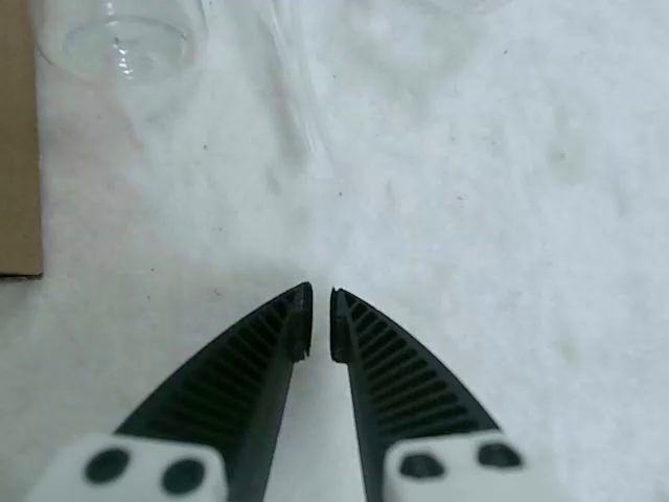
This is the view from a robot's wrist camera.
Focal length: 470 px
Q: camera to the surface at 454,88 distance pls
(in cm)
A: approximately 21.5 centimetres
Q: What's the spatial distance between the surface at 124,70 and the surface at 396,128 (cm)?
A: approximately 11.1 centimetres
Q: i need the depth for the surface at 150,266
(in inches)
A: approximately 7.0 inches
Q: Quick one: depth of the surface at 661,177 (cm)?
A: approximately 22.3 centimetres
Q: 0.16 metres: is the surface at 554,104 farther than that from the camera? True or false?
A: true
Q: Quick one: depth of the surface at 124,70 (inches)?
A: approximately 7.1 inches
